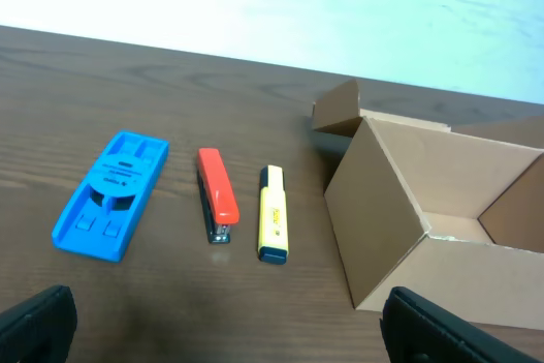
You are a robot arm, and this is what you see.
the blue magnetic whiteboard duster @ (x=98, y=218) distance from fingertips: 20.6 cm
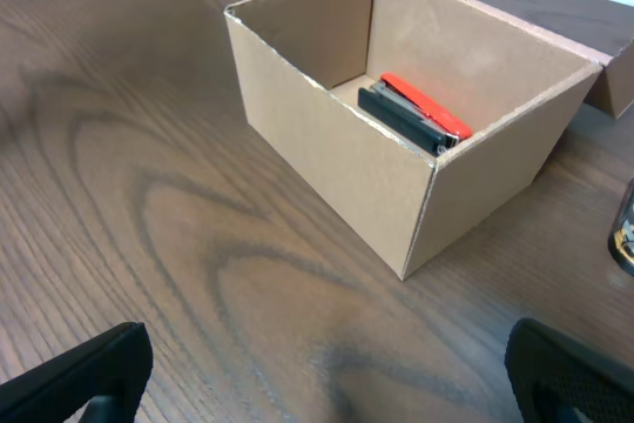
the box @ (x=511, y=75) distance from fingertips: 23.5 cm
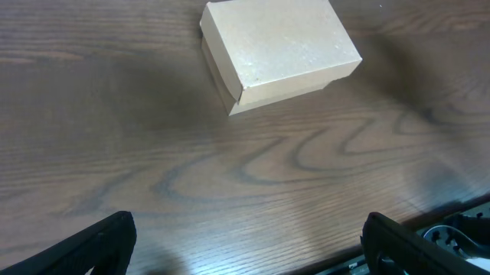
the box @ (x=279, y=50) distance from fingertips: 28.3 cm
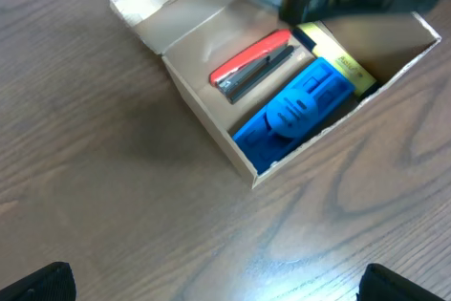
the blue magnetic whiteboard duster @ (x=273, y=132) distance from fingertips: 24.6 cm
